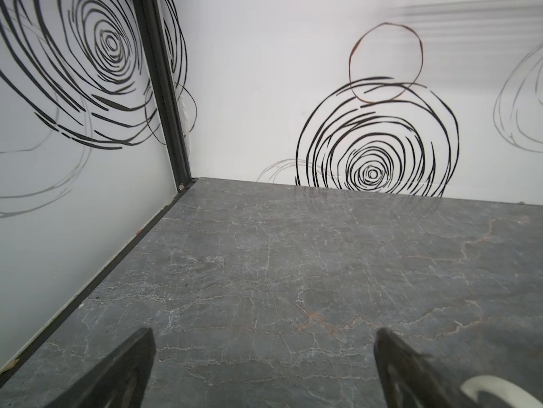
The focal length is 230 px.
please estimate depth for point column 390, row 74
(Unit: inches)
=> The camera is separated from point column 390, row 74 by 16.6 inches.
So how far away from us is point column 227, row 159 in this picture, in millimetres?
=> The z-distance from the camera to point column 227, row 159 is 542 millimetres.
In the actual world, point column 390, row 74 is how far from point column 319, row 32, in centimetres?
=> From point column 390, row 74 to point column 319, row 32 it is 14.5 centimetres.
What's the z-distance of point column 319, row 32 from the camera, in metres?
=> The estimated depth of point column 319, row 32 from the camera is 0.411 metres.
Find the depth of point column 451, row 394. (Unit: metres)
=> Point column 451, row 394 lies at roughly 0.062 metres from the camera.
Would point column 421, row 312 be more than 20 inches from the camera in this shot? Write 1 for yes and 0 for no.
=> 0
